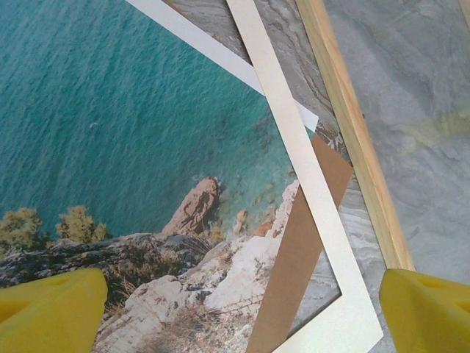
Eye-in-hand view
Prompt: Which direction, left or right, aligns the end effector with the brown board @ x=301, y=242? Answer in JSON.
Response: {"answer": "right"}

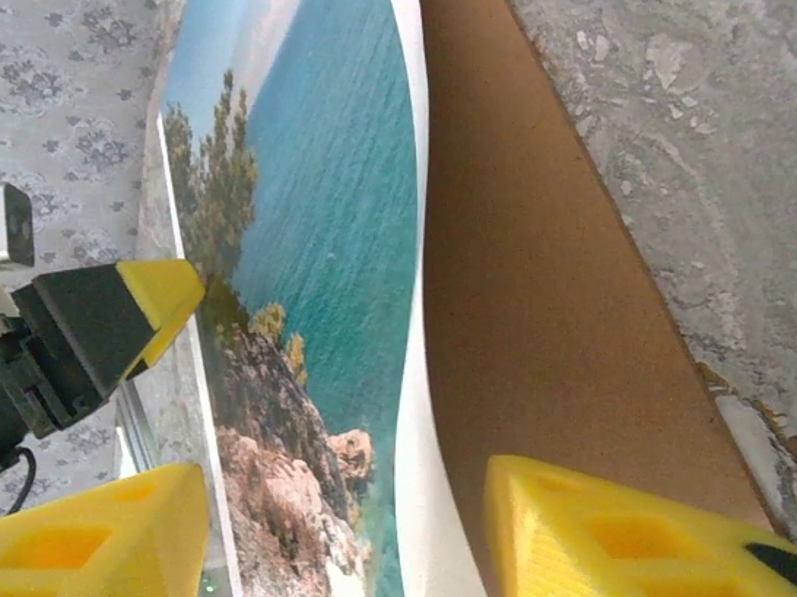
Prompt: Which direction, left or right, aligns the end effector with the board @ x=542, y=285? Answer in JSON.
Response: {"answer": "right"}

